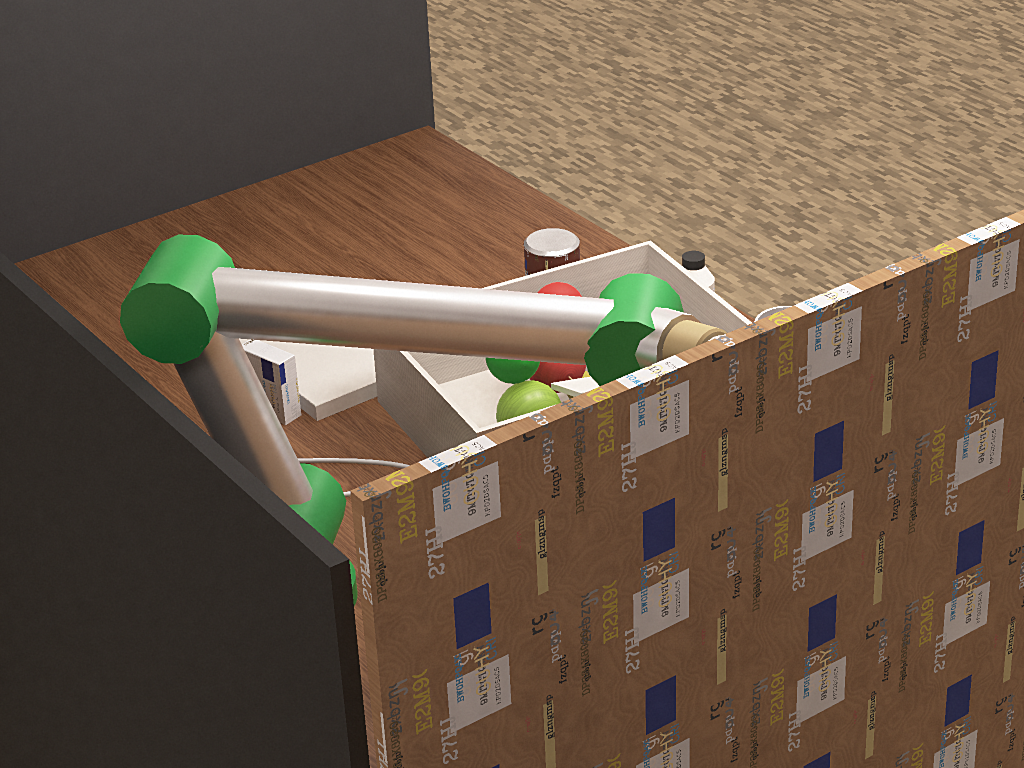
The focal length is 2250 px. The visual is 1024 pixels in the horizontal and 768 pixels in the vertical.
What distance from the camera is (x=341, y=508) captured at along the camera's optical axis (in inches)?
97.24

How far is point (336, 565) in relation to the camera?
1979 mm

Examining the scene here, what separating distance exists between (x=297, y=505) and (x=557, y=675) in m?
0.431

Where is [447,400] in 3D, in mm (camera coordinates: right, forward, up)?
(-75, 2627, -19)

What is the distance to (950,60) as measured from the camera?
17.587ft

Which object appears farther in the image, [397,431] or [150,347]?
[397,431]

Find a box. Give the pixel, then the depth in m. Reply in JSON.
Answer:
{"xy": [276, 378], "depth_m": 2.788}

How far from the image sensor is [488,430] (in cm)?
257.1

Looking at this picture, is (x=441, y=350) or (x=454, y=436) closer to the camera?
(x=441, y=350)

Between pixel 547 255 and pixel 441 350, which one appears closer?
pixel 441 350

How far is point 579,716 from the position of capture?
7.047 feet

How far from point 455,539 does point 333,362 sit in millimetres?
980

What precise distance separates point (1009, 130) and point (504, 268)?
7.302 feet

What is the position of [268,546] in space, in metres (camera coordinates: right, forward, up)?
(-0.225, 2.080, -0.150)

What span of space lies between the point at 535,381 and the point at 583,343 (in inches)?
14.10

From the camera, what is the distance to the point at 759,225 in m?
4.689

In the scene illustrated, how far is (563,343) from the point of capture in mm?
2373

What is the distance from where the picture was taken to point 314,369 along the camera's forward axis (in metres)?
2.887
